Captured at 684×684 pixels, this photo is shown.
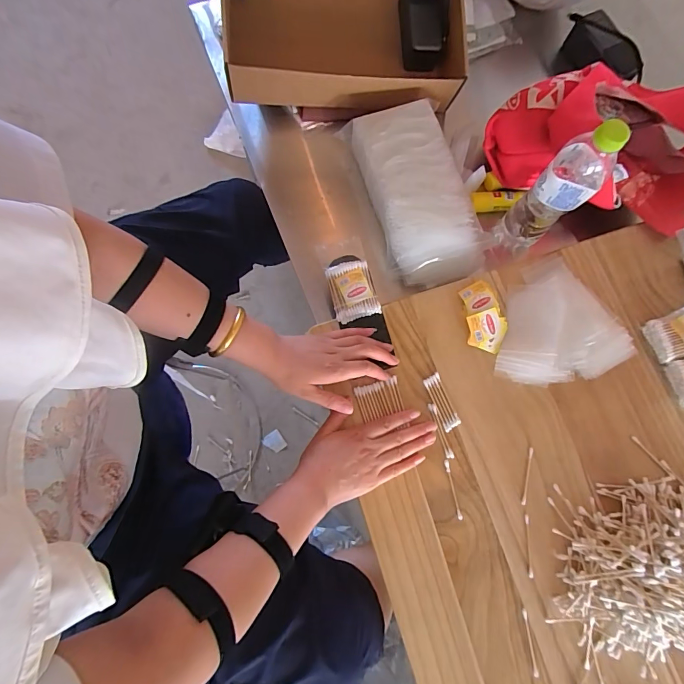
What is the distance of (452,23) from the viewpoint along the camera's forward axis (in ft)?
2.023

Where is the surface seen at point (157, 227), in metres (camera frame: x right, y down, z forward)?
(-0.247, -0.153, 0.523)

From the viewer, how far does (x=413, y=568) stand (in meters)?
0.476

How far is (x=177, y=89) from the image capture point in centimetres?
121.2

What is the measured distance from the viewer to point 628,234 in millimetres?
575

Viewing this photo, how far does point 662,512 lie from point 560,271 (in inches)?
12.59

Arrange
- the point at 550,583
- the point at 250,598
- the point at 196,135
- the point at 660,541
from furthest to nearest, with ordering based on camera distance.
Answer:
the point at 196,135
the point at 550,583
the point at 660,541
the point at 250,598

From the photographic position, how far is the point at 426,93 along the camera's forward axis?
60.6 centimetres

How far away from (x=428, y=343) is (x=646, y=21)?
750 mm

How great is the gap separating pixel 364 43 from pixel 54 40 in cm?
119.5

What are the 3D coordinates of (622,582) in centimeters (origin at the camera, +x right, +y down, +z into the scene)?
(31.1, 26.7, 43.4)

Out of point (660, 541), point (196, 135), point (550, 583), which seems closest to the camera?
point (660, 541)

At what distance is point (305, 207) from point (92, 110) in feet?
3.228

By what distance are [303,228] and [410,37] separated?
0.347 metres

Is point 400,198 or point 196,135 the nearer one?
point 400,198

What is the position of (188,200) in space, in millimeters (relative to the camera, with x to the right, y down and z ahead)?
(-222, -206, 567)

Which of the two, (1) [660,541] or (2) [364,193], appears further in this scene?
(2) [364,193]

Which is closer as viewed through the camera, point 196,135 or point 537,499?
point 537,499

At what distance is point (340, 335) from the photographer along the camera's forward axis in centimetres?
51.6

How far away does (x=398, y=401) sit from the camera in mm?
516

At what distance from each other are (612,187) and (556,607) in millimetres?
560

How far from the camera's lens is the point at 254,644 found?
0.398 m

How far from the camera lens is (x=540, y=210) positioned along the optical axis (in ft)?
1.896
